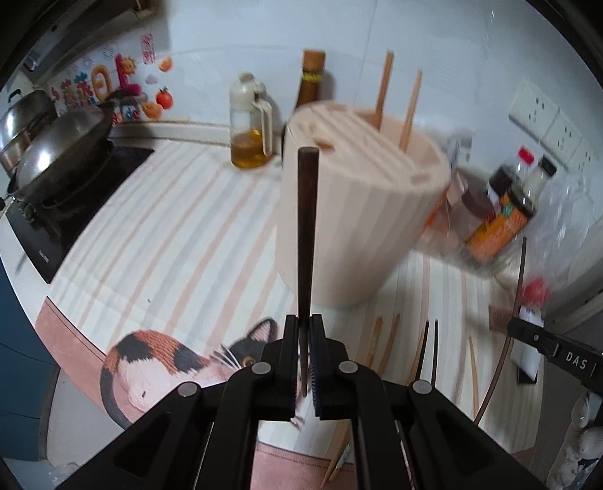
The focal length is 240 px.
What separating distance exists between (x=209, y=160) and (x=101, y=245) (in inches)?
11.01

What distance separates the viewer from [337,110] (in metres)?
0.206

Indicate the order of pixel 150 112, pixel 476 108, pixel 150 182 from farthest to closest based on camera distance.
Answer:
1. pixel 150 112
2. pixel 150 182
3. pixel 476 108

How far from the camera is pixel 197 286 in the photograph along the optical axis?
29.9 centimetres

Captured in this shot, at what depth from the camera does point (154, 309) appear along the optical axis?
27.1 cm

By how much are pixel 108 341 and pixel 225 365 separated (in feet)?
0.601

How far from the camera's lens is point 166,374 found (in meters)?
0.225

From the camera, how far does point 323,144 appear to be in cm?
16.3

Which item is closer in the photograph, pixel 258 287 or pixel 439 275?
pixel 258 287

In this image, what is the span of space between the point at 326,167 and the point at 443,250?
1.005 feet

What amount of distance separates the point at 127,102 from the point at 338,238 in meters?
0.708

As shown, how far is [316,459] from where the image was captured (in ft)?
0.613

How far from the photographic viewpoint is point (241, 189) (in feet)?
1.352

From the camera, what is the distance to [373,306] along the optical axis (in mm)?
307

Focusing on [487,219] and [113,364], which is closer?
[113,364]

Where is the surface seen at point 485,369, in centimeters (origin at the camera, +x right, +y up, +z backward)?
(29.7, -19.3, -25.3)

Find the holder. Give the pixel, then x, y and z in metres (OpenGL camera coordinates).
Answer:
[354, 213], at (0.037, 0.022, -0.161)

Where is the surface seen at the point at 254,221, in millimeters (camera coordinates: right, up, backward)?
(-74, 38, -372)
